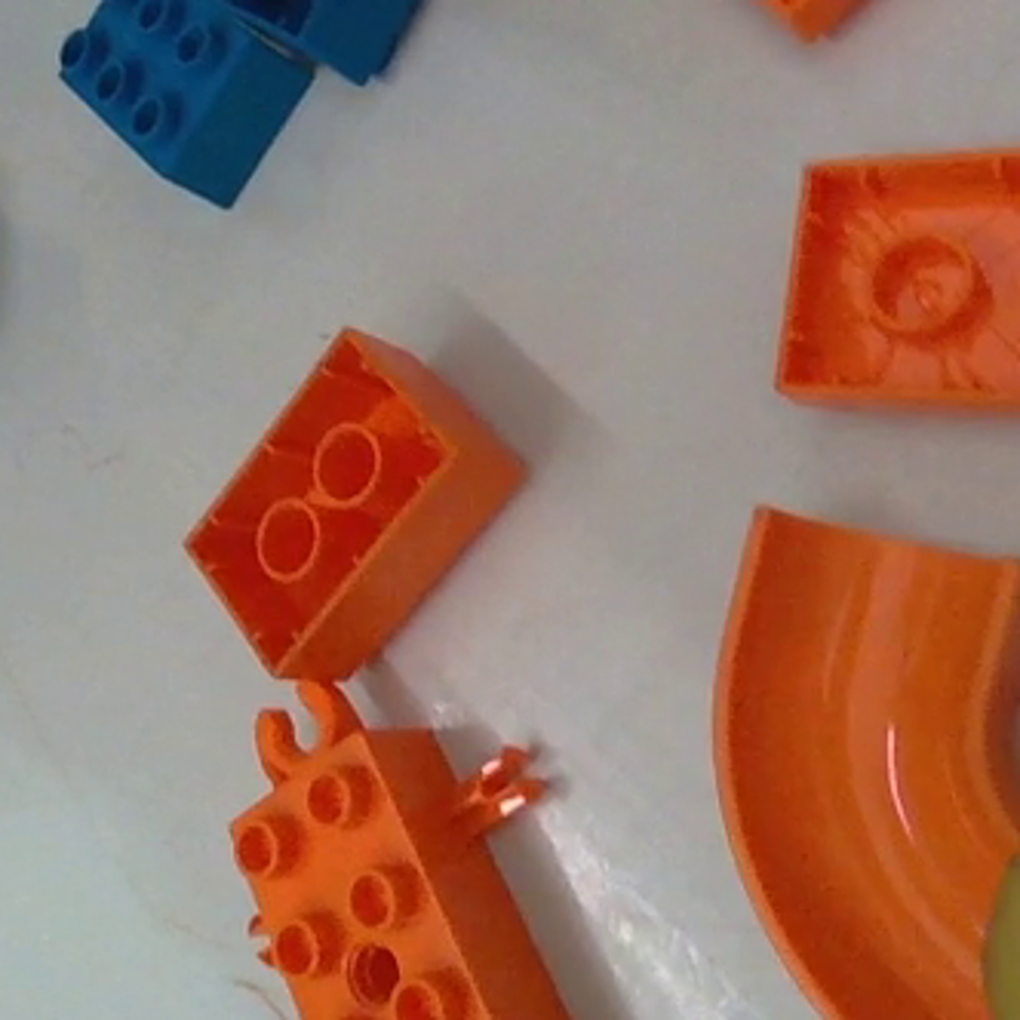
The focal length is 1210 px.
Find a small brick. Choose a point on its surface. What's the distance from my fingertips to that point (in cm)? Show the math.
Where the fingertips would meet: at (392, 904), depth ≈ 9.4 cm
Small brick: at (351, 496), depth ≈ 19.2 cm
Ahead = object depth - fingertip depth = 19.2 - 9.4 = 9.8 cm
Right of the fingertips ≈ -0.5 cm
Down from the fingertips ≈ -3.0 cm
Straight-line distance = √(ahead² + right² + down²) = √(9.8² + (-0.5)² + (-3.0)²) = 10.3 cm
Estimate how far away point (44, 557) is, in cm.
26.3
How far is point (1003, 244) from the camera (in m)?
0.150
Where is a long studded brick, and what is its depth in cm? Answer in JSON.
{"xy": [459, 996], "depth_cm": 16.5}
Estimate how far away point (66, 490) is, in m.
0.262
